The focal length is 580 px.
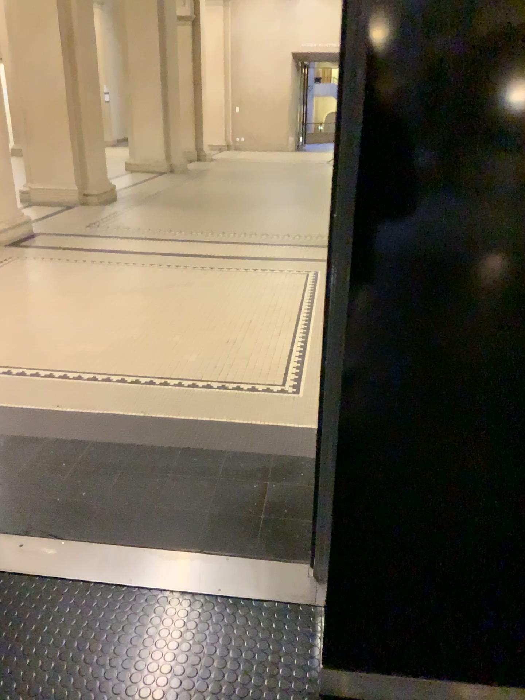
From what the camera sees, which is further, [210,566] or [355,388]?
[210,566]

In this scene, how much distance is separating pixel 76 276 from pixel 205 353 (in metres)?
2.03

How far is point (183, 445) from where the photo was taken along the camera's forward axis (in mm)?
2541

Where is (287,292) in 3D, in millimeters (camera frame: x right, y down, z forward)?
(202, -391, 4570)

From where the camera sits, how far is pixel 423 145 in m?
0.96

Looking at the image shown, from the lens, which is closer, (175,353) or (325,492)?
(325,492)

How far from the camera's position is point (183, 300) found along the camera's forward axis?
14.4 ft

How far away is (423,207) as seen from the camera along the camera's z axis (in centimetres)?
101

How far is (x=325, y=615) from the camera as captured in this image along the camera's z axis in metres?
1.49

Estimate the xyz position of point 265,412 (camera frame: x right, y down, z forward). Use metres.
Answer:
(0.02, 0.34, 2.81)

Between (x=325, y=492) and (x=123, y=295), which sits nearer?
(x=325, y=492)

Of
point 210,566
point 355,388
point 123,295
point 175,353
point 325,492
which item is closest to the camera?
point 355,388

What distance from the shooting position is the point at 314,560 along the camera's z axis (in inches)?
71.3

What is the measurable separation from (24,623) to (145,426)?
1094 millimetres

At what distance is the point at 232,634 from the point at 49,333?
2.62 meters

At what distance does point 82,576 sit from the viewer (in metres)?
1.82

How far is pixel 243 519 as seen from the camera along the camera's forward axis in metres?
2.08

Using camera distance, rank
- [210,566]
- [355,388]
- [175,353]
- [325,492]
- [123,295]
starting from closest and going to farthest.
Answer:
[355,388]
[325,492]
[210,566]
[175,353]
[123,295]

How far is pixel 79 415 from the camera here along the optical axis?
274cm

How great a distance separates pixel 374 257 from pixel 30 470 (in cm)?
183

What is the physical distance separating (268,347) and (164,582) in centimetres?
192

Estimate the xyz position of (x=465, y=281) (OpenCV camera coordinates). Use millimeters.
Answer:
(369, -110, 1055)

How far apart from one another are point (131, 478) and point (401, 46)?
186 centimetres
